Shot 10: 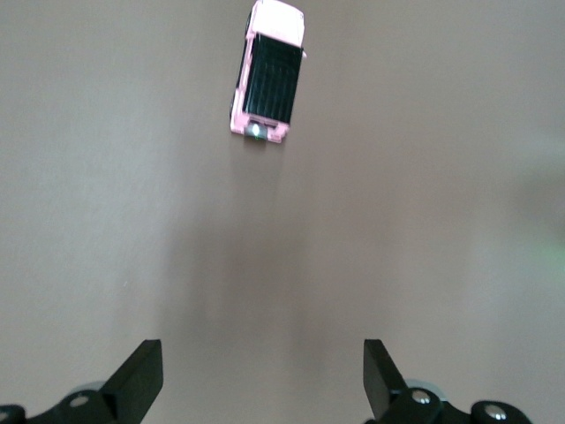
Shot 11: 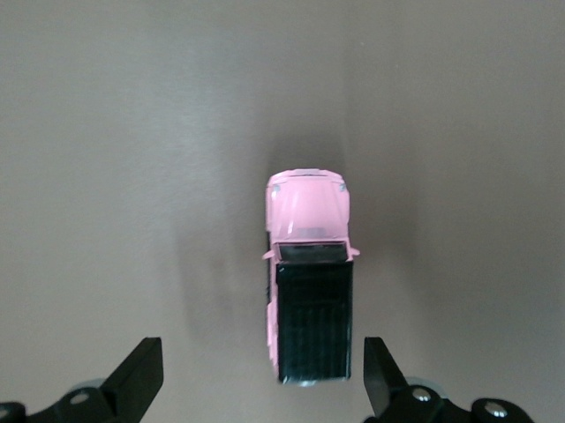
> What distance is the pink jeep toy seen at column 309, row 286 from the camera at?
The pink jeep toy seen at column 309, row 286 sits about 7.2 inches away.
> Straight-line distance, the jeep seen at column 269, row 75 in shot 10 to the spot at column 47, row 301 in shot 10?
My estimate is 10.4 inches.
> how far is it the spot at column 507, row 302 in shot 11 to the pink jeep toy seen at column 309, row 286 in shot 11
Looks like 6.5 inches.
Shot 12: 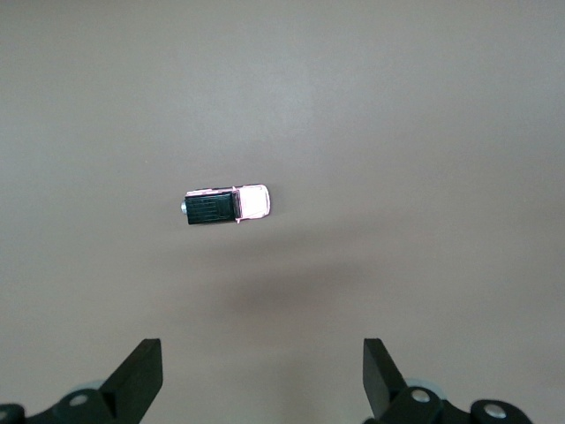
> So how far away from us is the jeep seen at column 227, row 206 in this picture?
The jeep seen at column 227, row 206 sits about 19.6 inches away.
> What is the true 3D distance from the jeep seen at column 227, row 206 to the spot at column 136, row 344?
Roughly 11.9 inches in a straight line.
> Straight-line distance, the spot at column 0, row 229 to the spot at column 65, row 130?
It comes to 7.8 inches.
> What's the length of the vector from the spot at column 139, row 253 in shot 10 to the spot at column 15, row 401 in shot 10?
Close to 5.9 inches.
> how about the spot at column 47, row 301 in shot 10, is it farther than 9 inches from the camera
yep
